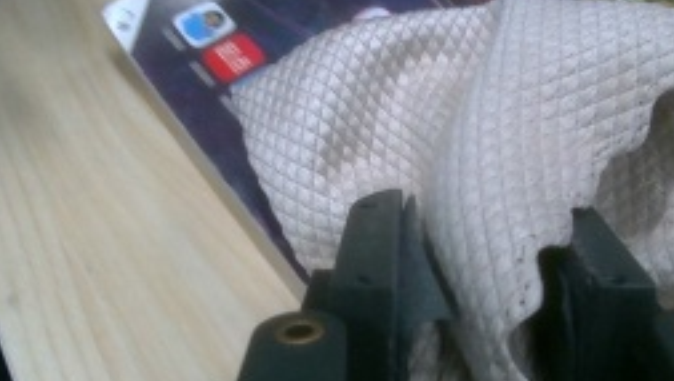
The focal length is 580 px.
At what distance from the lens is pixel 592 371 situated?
6.6cm

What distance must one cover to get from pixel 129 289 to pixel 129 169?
0.106ft

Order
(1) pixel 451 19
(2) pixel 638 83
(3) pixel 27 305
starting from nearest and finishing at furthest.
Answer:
1. (2) pixel 638 83
2. (1) pixel 451 19
3. (3) pixel 27 305

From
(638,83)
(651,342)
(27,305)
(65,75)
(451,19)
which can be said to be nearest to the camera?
(651,342)

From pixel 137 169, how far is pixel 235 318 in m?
0.048

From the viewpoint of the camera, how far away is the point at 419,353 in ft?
0.255

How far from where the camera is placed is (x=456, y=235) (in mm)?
77

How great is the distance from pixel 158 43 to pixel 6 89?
0.045m

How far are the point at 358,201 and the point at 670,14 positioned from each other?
0.193 ft

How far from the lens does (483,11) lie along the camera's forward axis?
105 millimetres

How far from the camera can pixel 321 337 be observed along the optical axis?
0.215 feet

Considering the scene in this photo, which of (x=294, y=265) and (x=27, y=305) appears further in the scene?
(x=27, y=305)

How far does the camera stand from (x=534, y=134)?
8.2cm

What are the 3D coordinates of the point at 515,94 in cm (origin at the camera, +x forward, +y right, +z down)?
(8.5, 2.7, -1.5)

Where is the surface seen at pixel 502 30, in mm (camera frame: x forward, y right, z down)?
(96, 28, -27)

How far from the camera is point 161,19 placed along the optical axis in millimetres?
162

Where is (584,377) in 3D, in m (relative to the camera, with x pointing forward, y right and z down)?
(0.067, 0.030, 0.023)

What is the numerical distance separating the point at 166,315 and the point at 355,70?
0.213ft

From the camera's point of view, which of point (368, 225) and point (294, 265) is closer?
point (368, 225)

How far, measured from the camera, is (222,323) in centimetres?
12.2

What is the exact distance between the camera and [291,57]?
108mm

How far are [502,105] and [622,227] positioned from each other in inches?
1.20

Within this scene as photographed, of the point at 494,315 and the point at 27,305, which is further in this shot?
the point at 27,305
